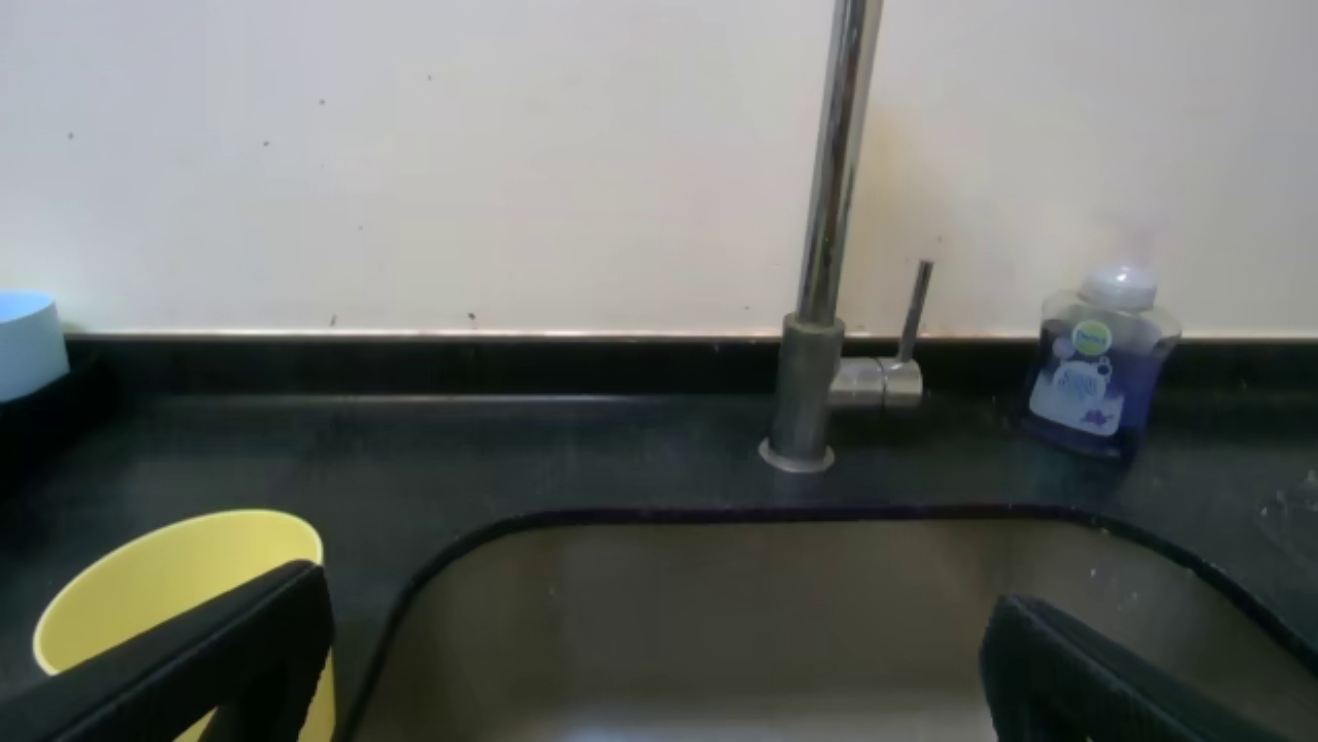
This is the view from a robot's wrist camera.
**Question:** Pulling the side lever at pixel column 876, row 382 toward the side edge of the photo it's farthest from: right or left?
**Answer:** Left.

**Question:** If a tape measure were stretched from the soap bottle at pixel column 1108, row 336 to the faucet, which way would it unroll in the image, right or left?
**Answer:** Left.

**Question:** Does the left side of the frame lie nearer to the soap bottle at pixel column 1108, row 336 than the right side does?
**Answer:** No.

